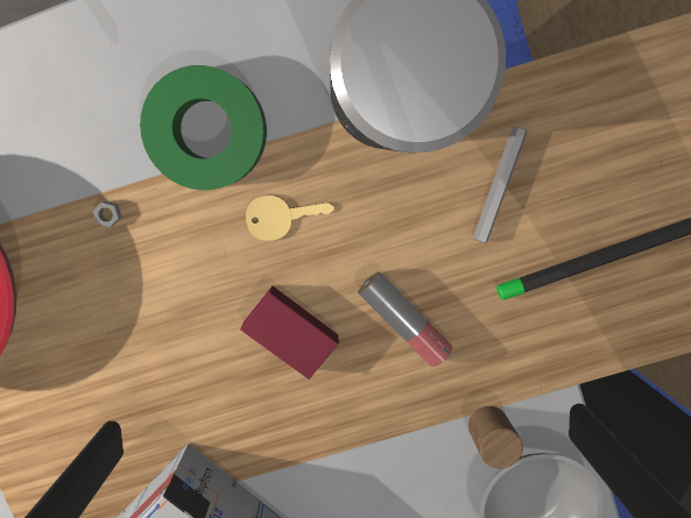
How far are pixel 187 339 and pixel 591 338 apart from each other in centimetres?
25.3

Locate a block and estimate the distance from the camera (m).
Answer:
(290, 332), 0.342 m

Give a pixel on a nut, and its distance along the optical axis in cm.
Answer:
(103, 219), 34.1 cm

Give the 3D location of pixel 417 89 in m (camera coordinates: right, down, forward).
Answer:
(0.027, -0.063, 0.216)

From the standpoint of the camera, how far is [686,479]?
0.399 metres

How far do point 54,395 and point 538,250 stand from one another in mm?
314

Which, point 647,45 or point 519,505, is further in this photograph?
point 519,505

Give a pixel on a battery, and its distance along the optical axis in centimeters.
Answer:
(406,319), 34.2 centimeters

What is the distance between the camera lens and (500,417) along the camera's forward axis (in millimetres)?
358

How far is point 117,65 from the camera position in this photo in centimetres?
32.9

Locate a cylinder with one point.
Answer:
(495, 437)

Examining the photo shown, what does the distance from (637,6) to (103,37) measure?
2.396 feet

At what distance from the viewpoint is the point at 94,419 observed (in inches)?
14.54

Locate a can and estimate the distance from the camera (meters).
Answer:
[416, 65], 0.214 meters

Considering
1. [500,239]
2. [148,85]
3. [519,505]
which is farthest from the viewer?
[519,505]

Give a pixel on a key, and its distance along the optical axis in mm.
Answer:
(277, 215), 343 mm

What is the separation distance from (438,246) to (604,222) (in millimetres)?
101

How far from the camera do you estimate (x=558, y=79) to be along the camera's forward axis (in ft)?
1.098

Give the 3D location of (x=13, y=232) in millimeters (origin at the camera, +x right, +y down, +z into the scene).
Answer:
(-196, -16, 345)

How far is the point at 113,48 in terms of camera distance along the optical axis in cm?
32.7

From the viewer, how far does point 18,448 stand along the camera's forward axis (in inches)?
14.64

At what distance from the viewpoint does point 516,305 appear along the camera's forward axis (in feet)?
1.183

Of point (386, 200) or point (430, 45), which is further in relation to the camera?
point (386, 200)
